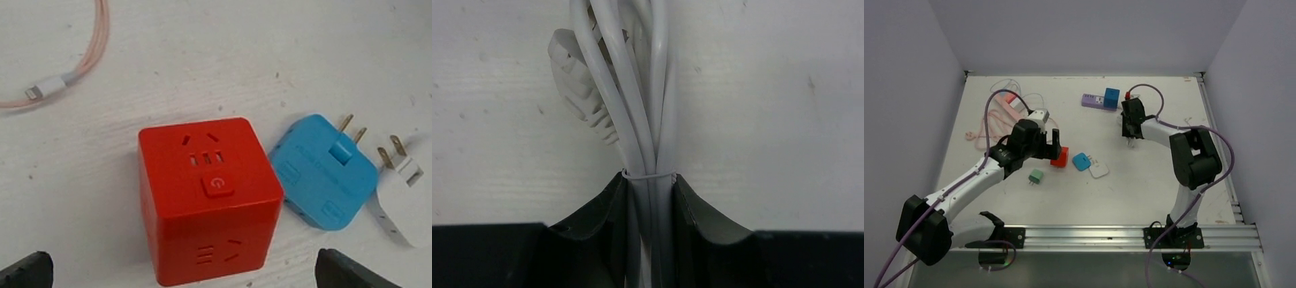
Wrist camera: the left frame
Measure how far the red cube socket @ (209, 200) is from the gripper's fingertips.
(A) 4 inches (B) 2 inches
B
